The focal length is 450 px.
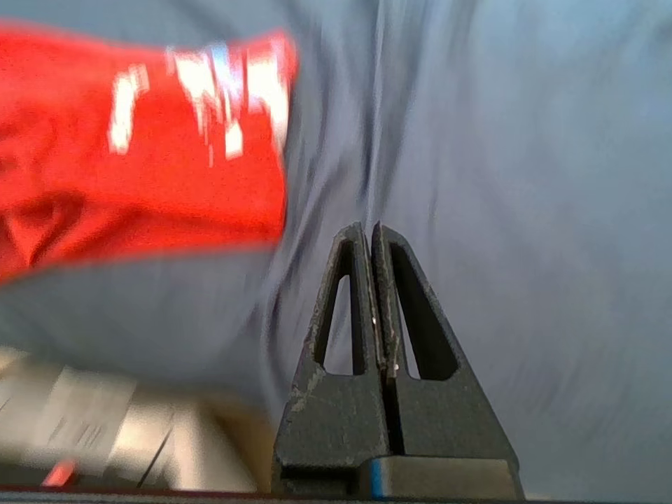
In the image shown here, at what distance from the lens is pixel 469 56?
1.184ft

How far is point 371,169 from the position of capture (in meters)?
0.309

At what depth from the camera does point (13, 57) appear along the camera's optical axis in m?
0.308

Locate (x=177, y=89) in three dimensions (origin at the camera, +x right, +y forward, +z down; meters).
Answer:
(-0.105, 0.298, -0.107)

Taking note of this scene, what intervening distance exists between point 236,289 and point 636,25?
15.11 inches

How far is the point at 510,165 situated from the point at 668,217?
0.105m

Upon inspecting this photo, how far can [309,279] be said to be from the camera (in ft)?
0.999

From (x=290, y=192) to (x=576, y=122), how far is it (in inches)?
8.25

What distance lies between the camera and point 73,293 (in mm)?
323

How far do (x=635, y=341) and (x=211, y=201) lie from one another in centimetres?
28.9

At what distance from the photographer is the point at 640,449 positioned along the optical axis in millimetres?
306

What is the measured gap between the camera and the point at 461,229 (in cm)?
29.4

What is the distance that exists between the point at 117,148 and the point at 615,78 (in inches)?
14.14

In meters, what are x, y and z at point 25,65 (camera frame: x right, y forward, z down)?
(-0.212, 0.303, -0.127)

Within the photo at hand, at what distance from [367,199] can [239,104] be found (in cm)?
10.5

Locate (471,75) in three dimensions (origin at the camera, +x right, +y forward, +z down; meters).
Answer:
(0.103, 0.350, -0.135)

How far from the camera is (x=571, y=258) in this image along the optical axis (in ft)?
0.944

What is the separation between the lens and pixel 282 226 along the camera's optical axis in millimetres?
295
